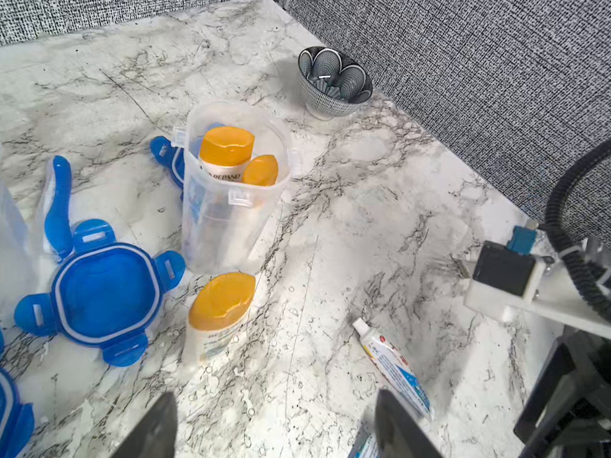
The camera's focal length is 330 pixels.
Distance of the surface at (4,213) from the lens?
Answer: 17.9 cm
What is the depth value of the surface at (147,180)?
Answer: 32.7 cm
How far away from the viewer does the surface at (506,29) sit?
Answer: 52.0 cm
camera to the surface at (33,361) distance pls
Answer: 21.8 cm
